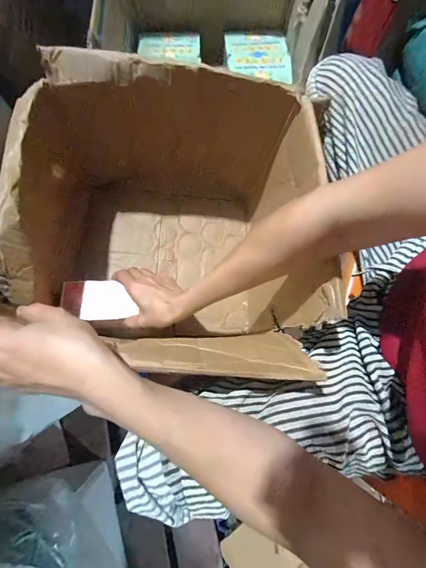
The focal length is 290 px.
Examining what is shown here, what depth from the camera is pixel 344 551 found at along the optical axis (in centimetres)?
20.5

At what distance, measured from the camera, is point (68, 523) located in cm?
43.1

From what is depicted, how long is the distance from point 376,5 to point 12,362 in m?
1.07

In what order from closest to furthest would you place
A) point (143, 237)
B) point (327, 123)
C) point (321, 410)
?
point (321, 410), point (327, 123), point (143, 237)

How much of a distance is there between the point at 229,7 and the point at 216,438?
0.81m

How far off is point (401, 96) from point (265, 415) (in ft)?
1.55

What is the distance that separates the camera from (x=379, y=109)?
412 mm

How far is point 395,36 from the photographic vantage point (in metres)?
0.76

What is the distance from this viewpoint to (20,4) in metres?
0.54

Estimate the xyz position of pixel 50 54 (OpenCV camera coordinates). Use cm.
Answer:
(-19.5, -27.6, 33.7)

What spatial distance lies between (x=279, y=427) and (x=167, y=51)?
75.9 cm

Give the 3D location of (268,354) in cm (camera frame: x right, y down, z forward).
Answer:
(6.2, 7.8, 32.2)

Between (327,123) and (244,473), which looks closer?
(244,473)

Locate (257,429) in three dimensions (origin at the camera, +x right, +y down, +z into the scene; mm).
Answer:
(40, 131, 260)

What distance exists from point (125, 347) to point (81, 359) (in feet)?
0.37

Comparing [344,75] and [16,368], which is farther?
[344,75]

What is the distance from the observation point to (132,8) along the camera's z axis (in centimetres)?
58.5

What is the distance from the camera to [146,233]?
1.839 ft

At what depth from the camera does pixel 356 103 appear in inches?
16.65

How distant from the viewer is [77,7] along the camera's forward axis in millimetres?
570

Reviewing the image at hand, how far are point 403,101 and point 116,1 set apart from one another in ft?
1.94

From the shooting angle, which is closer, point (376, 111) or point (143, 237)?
point (376, 111)

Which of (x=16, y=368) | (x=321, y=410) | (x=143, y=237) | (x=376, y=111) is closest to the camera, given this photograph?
(x=16, y=368)
